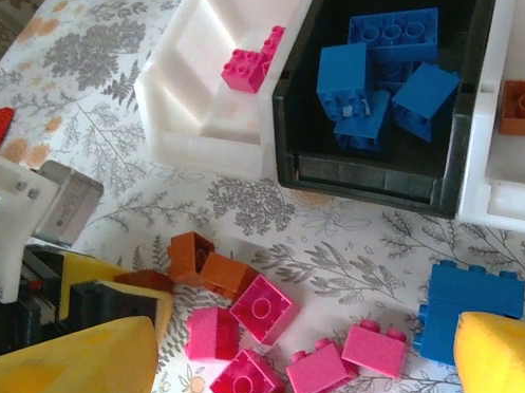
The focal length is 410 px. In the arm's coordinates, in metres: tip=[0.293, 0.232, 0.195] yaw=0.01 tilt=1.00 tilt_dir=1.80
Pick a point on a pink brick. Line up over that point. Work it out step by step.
Pink brick: at (374, 351)
Where the gripper would land: (395, 380)
Gap right in the picture ≈ -0.010 m
Gap up in the picture ≈ 0.015 m
Picture right, in the arm's axes = (cos(yaw), sin(yaw)) = (cos(0.01), sin(0.01)) = (1.000, 0.010)
Picture up, in the arm's axes = (-sin(yaw), cos(yaw)) = (-0.010, 1.000)
Move = gap right · picture right + gap up · picture up = -0.010 · (1.000, 0.010) + 0.015 · (-0.010, 1.000) = (-0.010, 0.015) m
Target = tip + move = (0.293, 0.232) + (-0.010, 0.015) = (0.283, 0.247) m
Length of the move = √((-0.010)² + 0.015²) = 0.018 m
Lined up before moving (within 0.02 m)? 0.018 < 0.02, so yes
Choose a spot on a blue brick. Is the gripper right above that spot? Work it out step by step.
Blue brick: at (397, 37)
Where the gripper would land: (395, 380)
Gap right in the picture ≈ 0.034 m
Gap up in the picture ≈ 0.219 m
Picture right, in the arm's axes = (cos(yaw), sin(yaw)) = (cos(0.01), sin(0.01)) = (1.000, 0.010)
Picture up, in the arm's axes = (-sin(yaw), cos(yaw)) = (-0.010, 1.000)
Move = gap right · picture right + gap up · picture up = 0.034 · (1.000, 0.010) + 0.219 · (-0.010, 1.000) = (0.032, 0.219) m
Target = tip + move = (0.293, 0.232) + (0.032, 0.219) = (0.325, 0.451) m
Length of the move = √(0.032² + 0.219²) = 0.221 m
Lined up (within 0.02 m)? 0.221 ≥ 0.02, so no
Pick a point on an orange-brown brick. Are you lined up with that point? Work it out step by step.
Orange-brown brick: at (228, 277)
Where the gripper would land: (395, 380)
Gap right in the picture ≈ -0.099 m
Gap up in the picture ≈ 0.066 m
Picture right, in the arm's axes = (cos(yaw), sin(yaw)) = (cos(0.01), sin(0.01)) = (1.000, 0.010)
Picture up, in the arm's axes = (-sin(yaw), cos(yaw)) = (-0.010, 1.000)
Move = gap right · picture right + gap up · picture up = -0.099 · (1.000, 0.010) + 0.066 · (-0.010, 1.000) = (-0.100, 0.065) m
Target = tip + move = (0.293, 0.232) + (-0.100, 0.065) = (0.193, 0.297) m
Length of the move = √((-0.100)² + 0.065²) = 0.119 m
Lined up (within 0.02 m)? 0.119 ≥ 0.02, so no
